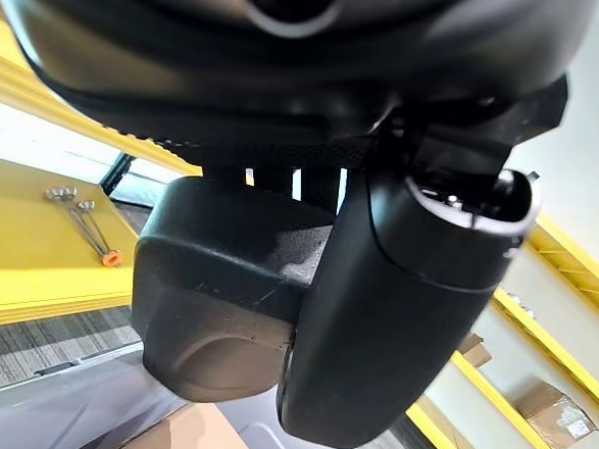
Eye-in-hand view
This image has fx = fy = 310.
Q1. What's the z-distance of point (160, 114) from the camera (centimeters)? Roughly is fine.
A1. 6

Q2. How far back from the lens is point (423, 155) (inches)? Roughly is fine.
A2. 3

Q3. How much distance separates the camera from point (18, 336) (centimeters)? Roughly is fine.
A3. 70

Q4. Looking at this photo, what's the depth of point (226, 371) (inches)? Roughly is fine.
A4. 6

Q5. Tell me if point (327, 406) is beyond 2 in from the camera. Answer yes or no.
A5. Yes

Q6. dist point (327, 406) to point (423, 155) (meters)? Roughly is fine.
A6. 0.09

